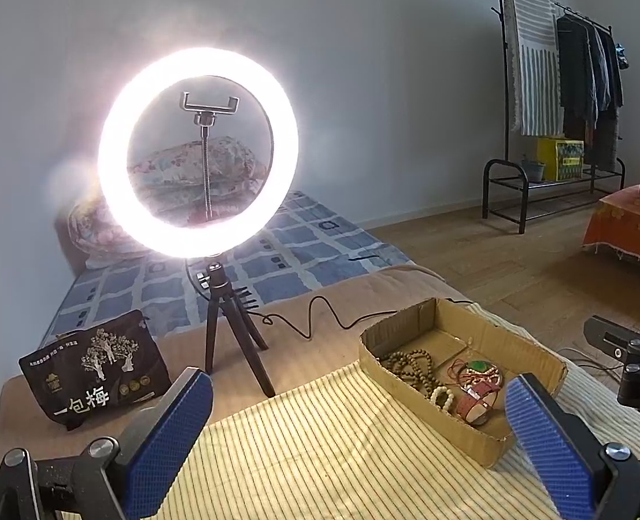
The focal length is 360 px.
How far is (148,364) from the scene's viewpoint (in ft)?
1.60

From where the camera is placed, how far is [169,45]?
132.2 centimetres

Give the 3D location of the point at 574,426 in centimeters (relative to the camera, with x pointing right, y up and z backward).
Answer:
(6.6, -4.4, -6.9)

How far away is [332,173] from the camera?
1856 millimetres

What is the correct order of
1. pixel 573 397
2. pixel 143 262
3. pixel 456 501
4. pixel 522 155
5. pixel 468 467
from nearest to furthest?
pixel 456 501 < pixel 468 467 < pixel 573 397 < pixel 143 262 < pixel 522 155

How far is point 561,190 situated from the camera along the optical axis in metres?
2.29

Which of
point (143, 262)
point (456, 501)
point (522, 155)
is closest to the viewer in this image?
point (456, 501)

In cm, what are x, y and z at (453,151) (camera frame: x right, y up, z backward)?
(82.4, 68.8, -206.0)

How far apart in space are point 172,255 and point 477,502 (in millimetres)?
450

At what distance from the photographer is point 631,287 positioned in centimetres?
109.9

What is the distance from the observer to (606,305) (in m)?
1.04

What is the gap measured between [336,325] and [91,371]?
430 mm

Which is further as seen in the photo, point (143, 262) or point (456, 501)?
point (143, 262)

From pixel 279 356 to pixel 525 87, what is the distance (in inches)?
76.20

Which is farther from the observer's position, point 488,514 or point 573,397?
point 573,397

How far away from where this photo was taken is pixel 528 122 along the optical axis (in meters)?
1.67

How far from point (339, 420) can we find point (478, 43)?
7.706 feet

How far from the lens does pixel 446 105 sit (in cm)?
192.6

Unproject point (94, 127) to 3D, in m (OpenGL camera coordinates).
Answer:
(-1.042, 0.604, -1.313)

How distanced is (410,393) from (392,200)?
1.75m

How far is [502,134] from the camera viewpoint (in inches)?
83.89

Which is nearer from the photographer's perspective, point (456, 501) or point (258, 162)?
point (456, 501)

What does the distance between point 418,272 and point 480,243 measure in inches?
41.83
